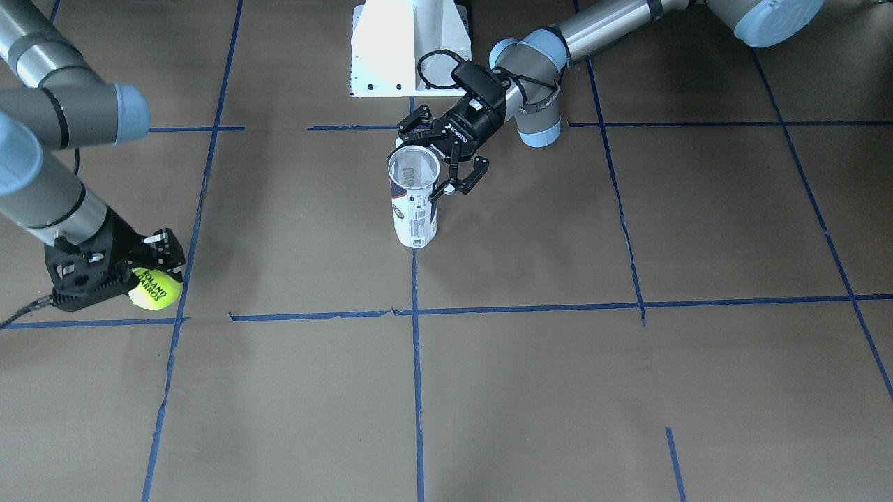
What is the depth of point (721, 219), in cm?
93.9
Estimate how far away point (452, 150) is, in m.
0.723
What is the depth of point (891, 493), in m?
0.751
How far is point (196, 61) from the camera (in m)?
1.036
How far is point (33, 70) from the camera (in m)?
0.588
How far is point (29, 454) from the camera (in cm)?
72.0
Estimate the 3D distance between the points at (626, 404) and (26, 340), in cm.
98.4
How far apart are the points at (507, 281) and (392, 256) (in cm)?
21.3
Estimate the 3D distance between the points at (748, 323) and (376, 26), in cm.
92.0
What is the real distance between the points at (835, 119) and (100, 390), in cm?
152.1
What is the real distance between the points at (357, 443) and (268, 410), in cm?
15.0
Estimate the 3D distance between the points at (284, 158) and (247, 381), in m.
0.435
